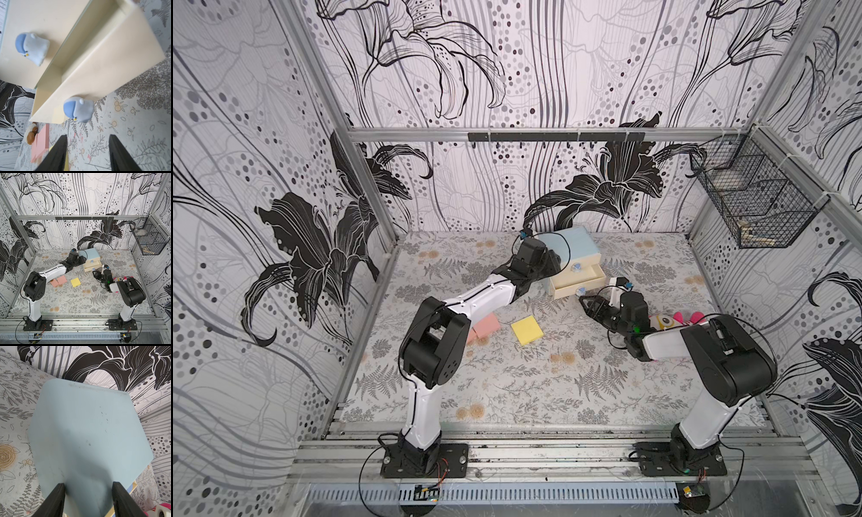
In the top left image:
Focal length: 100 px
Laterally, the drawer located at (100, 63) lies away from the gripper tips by 10 mm to the right.
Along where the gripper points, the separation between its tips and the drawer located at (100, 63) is 18 mm.
